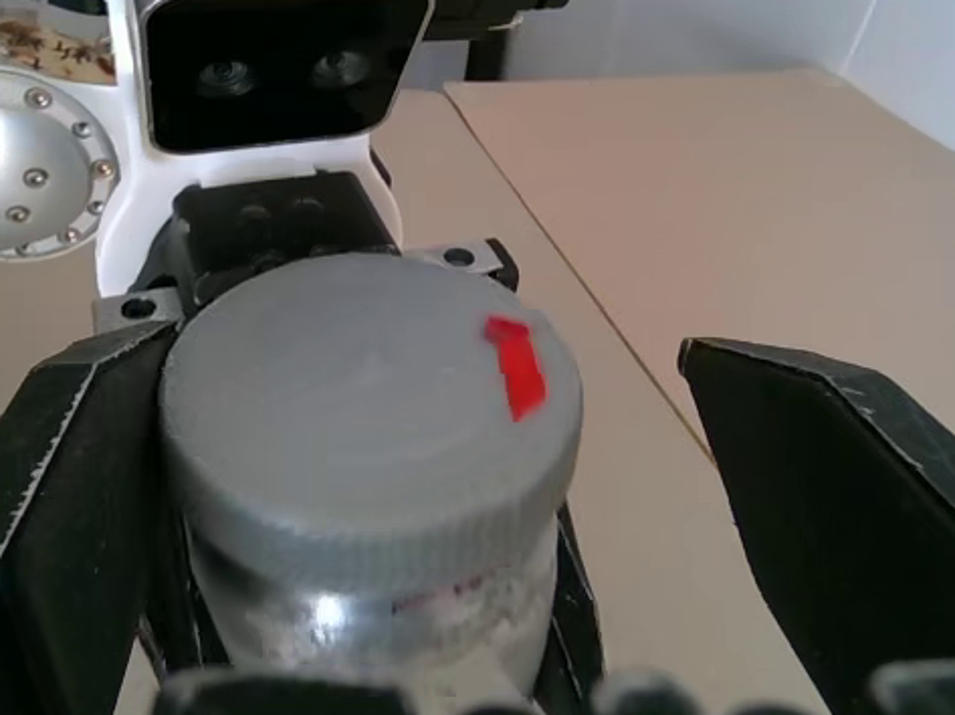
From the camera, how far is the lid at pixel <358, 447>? Somewhere near 0.080 metres.
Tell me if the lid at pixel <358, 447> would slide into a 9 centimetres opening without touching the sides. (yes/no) yes
